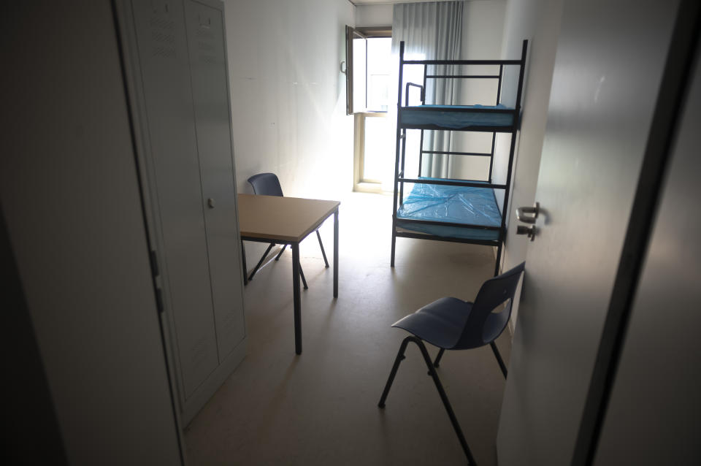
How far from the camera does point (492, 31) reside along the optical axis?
195 inches

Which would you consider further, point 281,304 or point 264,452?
point 281,304

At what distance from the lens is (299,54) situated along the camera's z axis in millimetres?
3789

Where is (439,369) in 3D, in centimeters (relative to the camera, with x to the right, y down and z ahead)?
(46, 71, 208)

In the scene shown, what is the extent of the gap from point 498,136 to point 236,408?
3.91 m

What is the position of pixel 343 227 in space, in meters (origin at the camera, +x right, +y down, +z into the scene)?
(-0.08, -0.06, 4.45)

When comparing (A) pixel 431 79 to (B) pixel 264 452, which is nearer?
(B) pixel 264 452

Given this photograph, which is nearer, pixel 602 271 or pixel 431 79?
pixel 602 271

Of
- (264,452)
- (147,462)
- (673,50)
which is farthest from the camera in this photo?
(264,452)

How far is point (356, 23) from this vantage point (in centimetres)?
545

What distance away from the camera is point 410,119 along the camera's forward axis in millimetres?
3004

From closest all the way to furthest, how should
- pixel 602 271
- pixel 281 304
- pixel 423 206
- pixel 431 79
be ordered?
pixel 602 271 < pixel 281 304 < pixel 423 206 < pixel 431 79

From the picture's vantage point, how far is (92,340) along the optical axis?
806mm

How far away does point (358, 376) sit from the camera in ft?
6.65

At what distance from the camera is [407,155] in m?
5.58

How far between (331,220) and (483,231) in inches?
79.9

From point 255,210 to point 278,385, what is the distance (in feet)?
3.41

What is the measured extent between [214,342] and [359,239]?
2.37 metres

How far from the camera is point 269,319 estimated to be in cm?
255

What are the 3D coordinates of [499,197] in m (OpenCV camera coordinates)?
(1.42, -0.34, 3.80)

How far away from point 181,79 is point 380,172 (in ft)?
15.6

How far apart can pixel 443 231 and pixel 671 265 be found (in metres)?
2.58

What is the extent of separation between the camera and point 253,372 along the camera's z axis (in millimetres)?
2047
